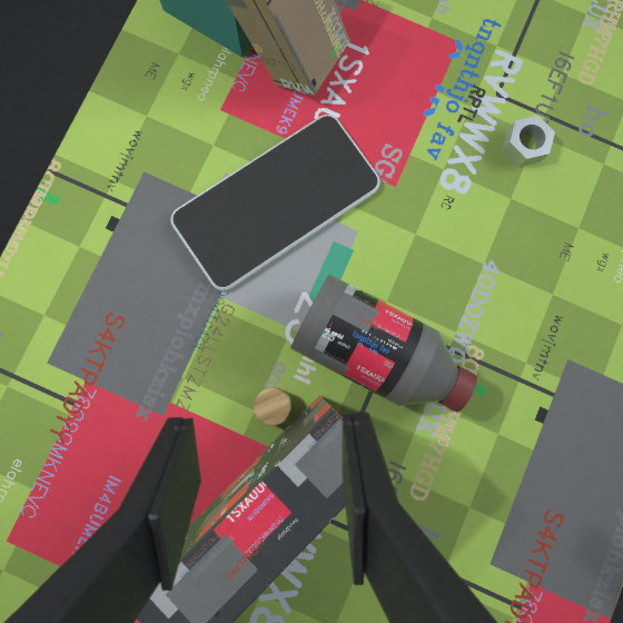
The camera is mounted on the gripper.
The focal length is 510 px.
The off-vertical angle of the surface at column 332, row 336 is 68°.
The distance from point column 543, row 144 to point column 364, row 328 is 214mm.
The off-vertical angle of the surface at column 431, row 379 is 53°.
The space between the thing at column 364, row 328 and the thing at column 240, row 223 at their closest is 40mm.
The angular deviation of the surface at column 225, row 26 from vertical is 0°.
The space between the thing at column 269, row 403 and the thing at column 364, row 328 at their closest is 30mm.
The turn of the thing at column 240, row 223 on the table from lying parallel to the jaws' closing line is 33°.
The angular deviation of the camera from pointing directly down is 7°.
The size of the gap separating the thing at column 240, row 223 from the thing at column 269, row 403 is 81mm.
